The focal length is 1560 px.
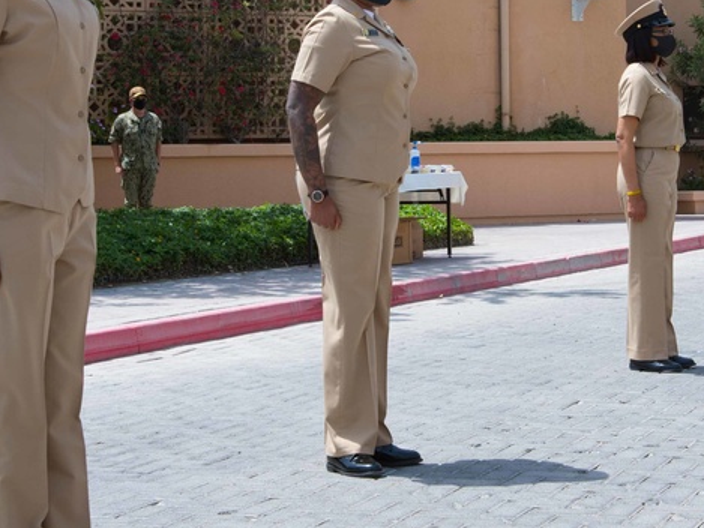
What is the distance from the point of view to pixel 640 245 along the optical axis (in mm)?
8829

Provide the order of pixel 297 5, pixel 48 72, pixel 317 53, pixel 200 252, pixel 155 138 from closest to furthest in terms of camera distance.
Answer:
pixel 48 72, pixel 317 53, pixel 200 252, pixel 155 138, pixel 297 5

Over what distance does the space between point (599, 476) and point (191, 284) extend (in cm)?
902

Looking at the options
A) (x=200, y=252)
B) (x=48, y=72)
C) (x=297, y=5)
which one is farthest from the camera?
(x=297, y=5)

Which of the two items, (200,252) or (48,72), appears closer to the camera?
(48,72)

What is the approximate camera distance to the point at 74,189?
14.6 ft

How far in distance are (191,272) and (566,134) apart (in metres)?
12.1

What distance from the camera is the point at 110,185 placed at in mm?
22893

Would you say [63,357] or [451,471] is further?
[451,471]

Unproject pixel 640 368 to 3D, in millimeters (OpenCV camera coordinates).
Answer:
(1685, 613, 9080)

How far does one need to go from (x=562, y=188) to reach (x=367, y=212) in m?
20.0

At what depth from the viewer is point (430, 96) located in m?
26.4

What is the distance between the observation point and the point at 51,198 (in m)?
4.36

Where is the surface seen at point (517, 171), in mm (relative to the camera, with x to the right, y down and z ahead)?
(2741, -1530, 25788)

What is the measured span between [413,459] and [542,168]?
19.7 meters

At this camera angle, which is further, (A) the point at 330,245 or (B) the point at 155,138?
(B) the point at 155,138

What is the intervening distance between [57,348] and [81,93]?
28.6 inches

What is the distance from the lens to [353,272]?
21.2 ft

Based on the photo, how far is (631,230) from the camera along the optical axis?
29.3ft

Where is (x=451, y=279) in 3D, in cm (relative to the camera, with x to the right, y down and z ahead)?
(95, 15, 1501)

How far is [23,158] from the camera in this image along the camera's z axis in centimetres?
435

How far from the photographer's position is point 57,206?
4.38m

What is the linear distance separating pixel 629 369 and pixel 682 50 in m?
23.0
